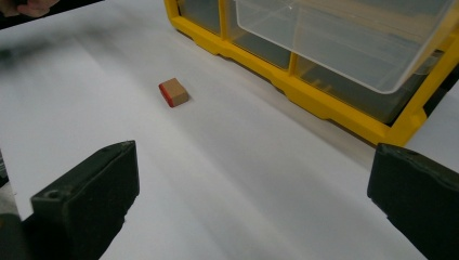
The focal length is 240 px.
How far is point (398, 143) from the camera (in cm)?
21.2
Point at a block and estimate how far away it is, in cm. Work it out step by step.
Pixel: (173, 92)
Edges: (163, 97), (183, 87)
Span in the image = sqrt((183 - 163)^2 + (97 - 87)^2) = 22 px
True span ≈ 2.7 cm
Distance = focal length * true span / span in the image = 240 * 2.7 / 22 = 29.5 cm
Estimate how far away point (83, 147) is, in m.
0.260
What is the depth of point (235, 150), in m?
0.250
